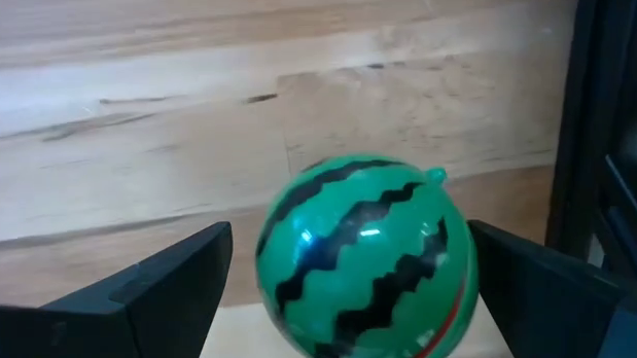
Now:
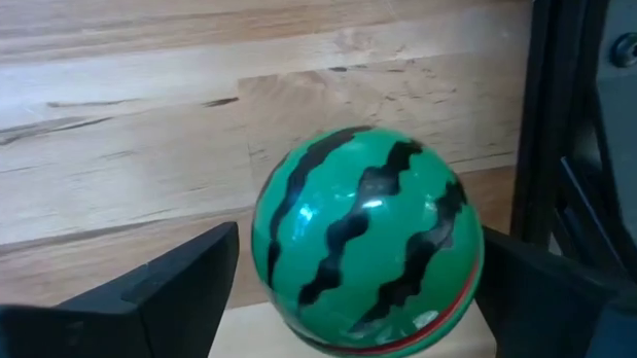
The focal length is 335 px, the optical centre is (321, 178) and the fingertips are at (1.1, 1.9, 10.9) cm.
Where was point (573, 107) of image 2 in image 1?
[620, 104]
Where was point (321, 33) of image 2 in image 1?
[361, 30]
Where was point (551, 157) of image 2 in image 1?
[592, 156]
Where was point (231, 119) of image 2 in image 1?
[269, 116]
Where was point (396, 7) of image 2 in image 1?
[436, 3]
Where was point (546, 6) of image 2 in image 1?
[592, 0]
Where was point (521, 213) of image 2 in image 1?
[559, 213]
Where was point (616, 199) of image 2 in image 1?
out of view
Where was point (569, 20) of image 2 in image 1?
[618, 13]
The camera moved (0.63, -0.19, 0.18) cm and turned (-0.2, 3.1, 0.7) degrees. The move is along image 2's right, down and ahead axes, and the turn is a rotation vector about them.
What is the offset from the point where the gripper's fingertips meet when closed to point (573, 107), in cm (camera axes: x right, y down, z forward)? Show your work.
In image 1: (620, 104)
Lens distortion: small
Corrected for the turn = (620, 104) rotated by (0.2, -3.1, -0.7) degrees = (588, 103)
Shift in x = 588 - 573 = 15 px
Pixels from centre = 588 - 321 = 267 px
Depth = (focal length * move right - pixels from centre * move ahead) / shift = (335 * 0.63 - 267 * 0.18) / 15 = (211.05 - 48.06) / 15 = 162.99 / 15 = 10.9 cm
Right of the camera = (x - centre x) * depth / focal length = (573 - 321) * 10.9 / 335 = 8.2 cm
Down from the camera = (y - centre y) * depth / focal length = (107 - 178) * 10.9 / 335 = -2.3 cm
Offset = (right, down, depth) - fingertips = (8.2, -2.3, 10.9) - (1.1, 1.9, 10.9) = (7.1, -4.2, 0.0) cm
Between the fingers? no
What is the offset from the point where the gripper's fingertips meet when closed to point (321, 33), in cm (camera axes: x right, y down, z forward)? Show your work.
In image 1: (361, 30)
Lens distortion: small
Corrected for the turn = (361, 30) rotated by (0.2, -3.1, -0.7) degrees = (341, 29)
Shift in x = 341 - 321 = 20 px
Pixels from centre = 341 - 321 = 20 px
Depth = (focal length * move right - pixels from centre * move ahead) / shift = (335 * 0.63 - 20 * 0.18) / 20 = (211.05 - 3.6) / 20 = 207.45 / 20 = 10.4 cm
Right of the camera = (x - centre x) * depth / focal length = (321 - 321) * 10.4 / 335 = 0.0 cm
Down from the camera = (y - centre y) * depth / focal length = (33 - 178) * 10.4 / 335 = -4.5 cm
Offset = (right, down, depth) - fingertips = (0.0, -4.5, 10.4) - (1.1, 1.9, 10.9) = (-1.1, -6.4, -0.5) cm
Between the fingers? no
